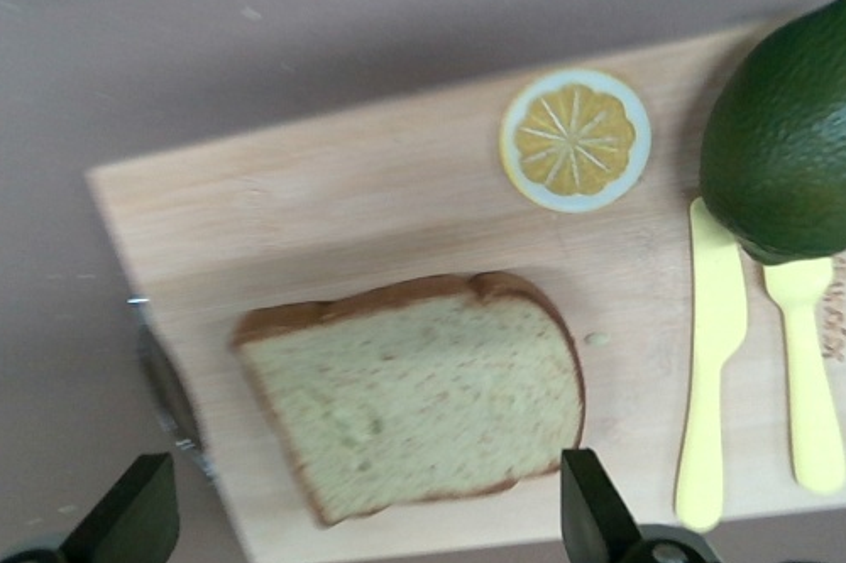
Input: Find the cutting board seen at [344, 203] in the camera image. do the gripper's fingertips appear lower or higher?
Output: In the camera image, the gripper's fingertips appear lower than the cutting board seen at [344, 203].
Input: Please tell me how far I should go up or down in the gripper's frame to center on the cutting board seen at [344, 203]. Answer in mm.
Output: Move the gripper 54 mm up.
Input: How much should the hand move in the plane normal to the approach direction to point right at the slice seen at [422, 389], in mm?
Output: Move 16 mm to the right and 29 mm down.
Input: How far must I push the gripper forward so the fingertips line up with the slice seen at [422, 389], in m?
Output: 0.124 m more.
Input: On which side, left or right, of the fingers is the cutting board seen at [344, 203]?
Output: left
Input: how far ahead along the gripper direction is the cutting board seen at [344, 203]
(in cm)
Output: About 12.2 cm along the axis.
